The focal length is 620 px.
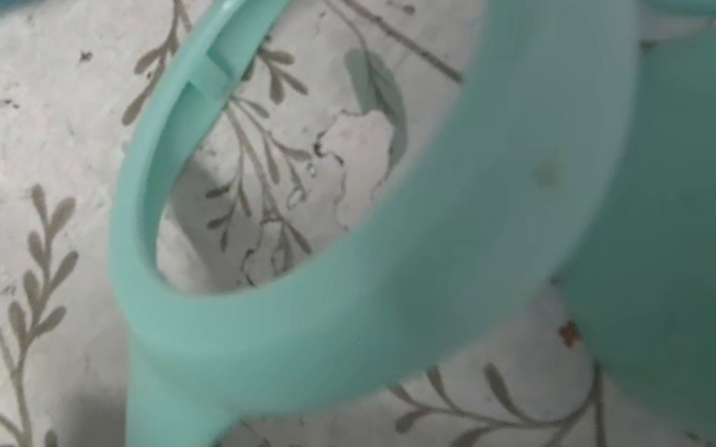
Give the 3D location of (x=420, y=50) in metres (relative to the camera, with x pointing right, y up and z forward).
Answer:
(0.010, 0.030, 0.119)

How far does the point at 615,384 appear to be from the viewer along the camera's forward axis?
13.2cm

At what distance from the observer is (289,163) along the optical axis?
0.114 metres

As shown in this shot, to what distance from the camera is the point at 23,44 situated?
0.098 metres

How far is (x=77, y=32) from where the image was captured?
0.101 m

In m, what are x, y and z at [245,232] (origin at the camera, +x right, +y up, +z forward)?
(-0.020, -0.001, 0.112)

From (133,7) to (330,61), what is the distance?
3.7 cm

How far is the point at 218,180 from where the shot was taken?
0.361 feet

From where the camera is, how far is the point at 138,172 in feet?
0.318

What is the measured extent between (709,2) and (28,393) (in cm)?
13.5

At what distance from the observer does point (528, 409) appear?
0.128 m

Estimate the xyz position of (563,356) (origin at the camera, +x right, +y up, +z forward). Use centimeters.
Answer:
(3.3, -2.1, 12.9)

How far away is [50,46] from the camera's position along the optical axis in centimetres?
10.0

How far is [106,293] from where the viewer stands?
10.5cm
